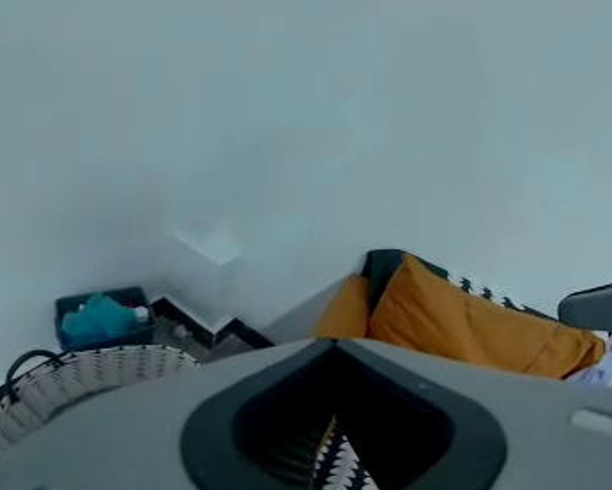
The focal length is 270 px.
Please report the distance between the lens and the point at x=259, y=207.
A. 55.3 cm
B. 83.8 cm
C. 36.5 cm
B
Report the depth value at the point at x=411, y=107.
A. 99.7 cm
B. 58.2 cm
B
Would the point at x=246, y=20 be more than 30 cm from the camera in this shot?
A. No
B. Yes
B
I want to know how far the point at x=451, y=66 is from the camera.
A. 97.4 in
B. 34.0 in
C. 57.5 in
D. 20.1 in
D
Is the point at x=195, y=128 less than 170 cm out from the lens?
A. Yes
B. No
A
